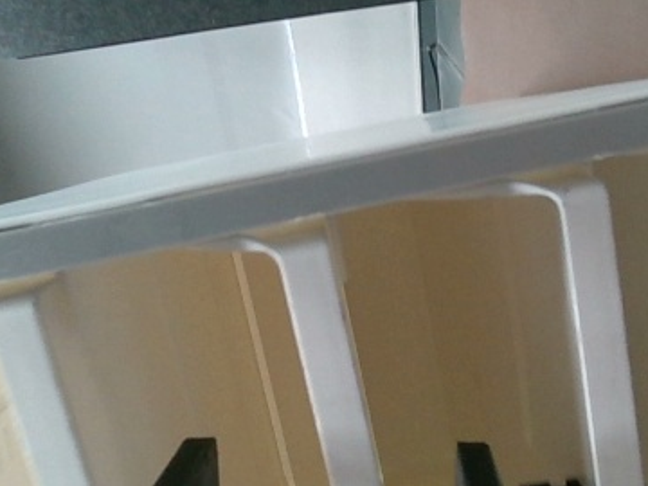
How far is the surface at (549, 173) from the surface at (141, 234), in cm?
Approximately 9.2 centimetres.

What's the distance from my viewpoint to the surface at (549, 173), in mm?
Approximately 159 millimetres.

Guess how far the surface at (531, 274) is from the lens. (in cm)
Approximately 19.7 centimetres.

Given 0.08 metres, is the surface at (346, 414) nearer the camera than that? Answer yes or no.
No.

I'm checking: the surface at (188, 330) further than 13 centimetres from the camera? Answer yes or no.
Yes.

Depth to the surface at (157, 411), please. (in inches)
Approximately 9.0 inches.

